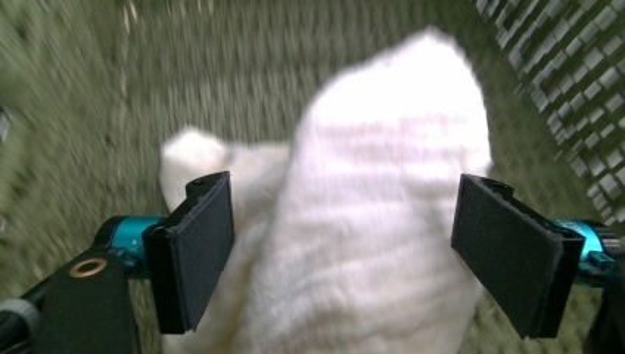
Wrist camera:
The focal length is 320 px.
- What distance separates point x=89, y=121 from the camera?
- Its depth is about 14.8 centimetres.
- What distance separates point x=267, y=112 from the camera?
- Its depth is about 18.8 centimetres.
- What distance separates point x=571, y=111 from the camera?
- Its depth is about 18.0 centimetres.
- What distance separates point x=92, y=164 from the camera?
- Its depth is about 14.7 centimetres.
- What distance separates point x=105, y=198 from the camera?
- Its depth is about 15.6 centimetres.
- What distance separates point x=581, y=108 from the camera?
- Its depth is about 17.5 centimetres.
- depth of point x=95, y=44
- It's about 16.4 centimetres away.
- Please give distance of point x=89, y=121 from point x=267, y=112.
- The distance is about 8.8 centimetres.
